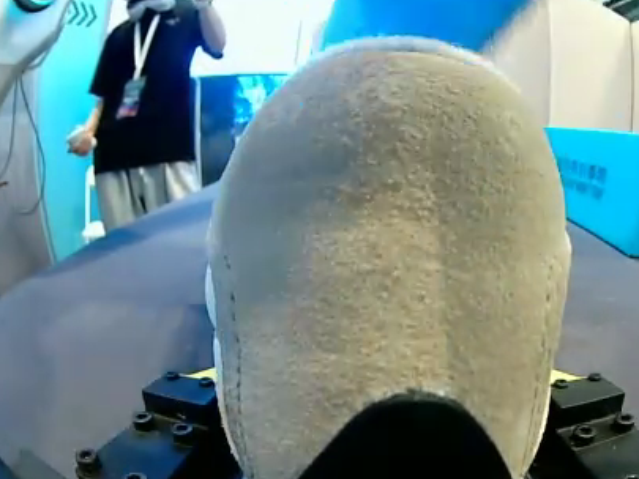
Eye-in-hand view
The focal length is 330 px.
**Question:** Who is nearer to the camera, point (587, 13) or point (526, 260)?
**Answer:** point (526, 260)

**Question:** How far is point (592, 81) located from point (382, 181) in cm?
**Answer:** 210.6

**Question:** Given point (138, 301) and point (382, 181), return the one farther from the camera.
**Answer:** point (138, 301)

**Question:** Please give distance of point (587, 13) from point (164, 216). (Unit: cm)
**Answer:** 223.8

**Question:** Is the camera closer to point (592, 81) than to point (164, 216)? (Y/N)
**Answer:** N

**Question:** Where along the depth axis is point (598, 118), counting from the camera in cm?
**Answer:** 131.1

